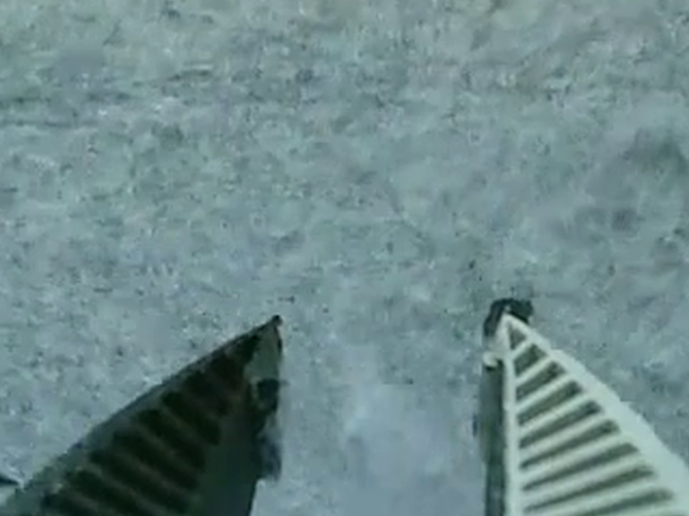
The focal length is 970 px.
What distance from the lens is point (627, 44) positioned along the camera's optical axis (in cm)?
22.6

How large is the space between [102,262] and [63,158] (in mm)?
29

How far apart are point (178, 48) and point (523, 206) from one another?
0.095m

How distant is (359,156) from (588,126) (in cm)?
5.3

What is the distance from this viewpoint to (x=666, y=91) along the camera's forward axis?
223 mm

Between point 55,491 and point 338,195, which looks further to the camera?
point 338,195

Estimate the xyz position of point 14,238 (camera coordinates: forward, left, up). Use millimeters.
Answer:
(246, 84, 5)

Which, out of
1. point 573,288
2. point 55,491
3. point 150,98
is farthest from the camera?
point 150,98

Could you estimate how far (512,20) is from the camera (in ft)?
0.758

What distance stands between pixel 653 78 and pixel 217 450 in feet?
0.505

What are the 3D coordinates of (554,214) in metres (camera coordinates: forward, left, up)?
(0.224, -0.048, 0.010)

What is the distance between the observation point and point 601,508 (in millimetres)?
99

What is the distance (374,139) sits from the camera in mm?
233

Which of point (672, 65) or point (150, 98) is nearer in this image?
point (672, 65)

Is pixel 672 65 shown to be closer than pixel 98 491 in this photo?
No

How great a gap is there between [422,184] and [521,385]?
112 millimetres

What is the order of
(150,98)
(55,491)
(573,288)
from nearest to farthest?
(55,491) → (573,288) → (150,98)

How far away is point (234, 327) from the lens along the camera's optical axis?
9.19 inches

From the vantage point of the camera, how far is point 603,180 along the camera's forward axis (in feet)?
0.732

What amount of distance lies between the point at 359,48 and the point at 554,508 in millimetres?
158

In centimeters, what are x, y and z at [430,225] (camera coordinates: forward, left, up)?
(22.8, -2.0, 0.8)

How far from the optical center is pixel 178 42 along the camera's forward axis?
0.245 m

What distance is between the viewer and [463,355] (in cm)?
22.3
